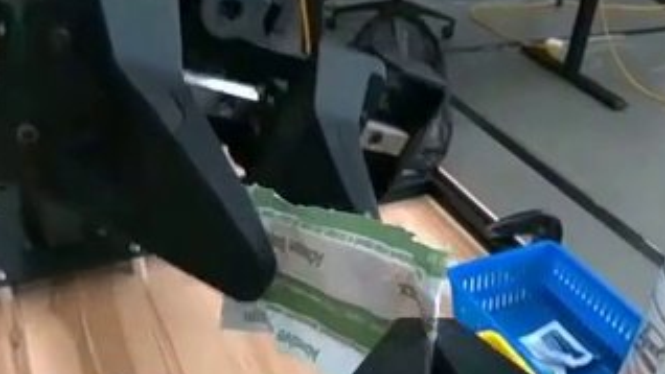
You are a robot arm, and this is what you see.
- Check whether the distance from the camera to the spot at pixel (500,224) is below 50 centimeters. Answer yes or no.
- no
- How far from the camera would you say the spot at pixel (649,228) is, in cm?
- 219.4 centimeters
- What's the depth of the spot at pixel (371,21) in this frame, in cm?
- 268.3 centimeters
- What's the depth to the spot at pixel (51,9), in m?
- 0.147 meters
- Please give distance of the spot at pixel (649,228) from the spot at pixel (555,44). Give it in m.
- 1.536 meters
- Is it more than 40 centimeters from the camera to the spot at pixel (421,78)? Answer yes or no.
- no
